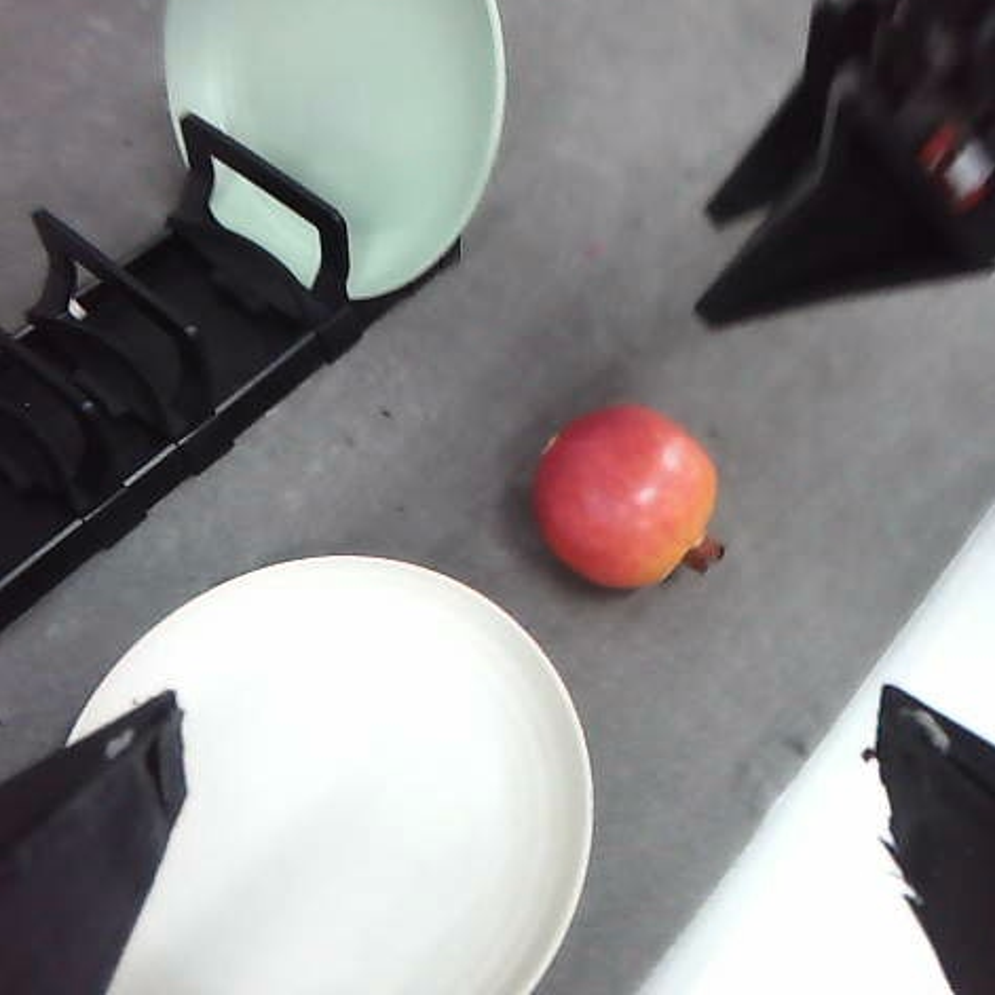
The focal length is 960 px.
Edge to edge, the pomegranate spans eight centimetres.
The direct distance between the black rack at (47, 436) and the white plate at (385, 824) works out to twenty-three centimetres.
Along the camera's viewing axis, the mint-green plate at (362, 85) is forty-eight centimetres out.
